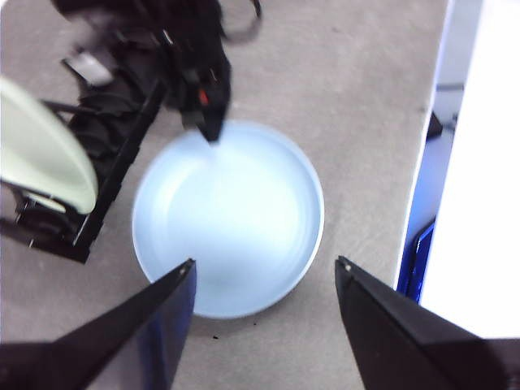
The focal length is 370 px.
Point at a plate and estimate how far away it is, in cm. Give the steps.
Pixel: (233, 205)
Opposite edges: (152, 162), (306, 272)
Apparent span = sqrt((306 - 152)^2 + (272 - 162)^2) = 189 px
True span ≈ 19.7 cm
Distance from the camera = focal length * true span / apparent span = 370 * 19.7 / 189 = 38.6 cm
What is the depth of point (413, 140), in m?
0.385
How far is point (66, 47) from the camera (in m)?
0.594
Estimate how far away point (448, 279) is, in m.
0.336
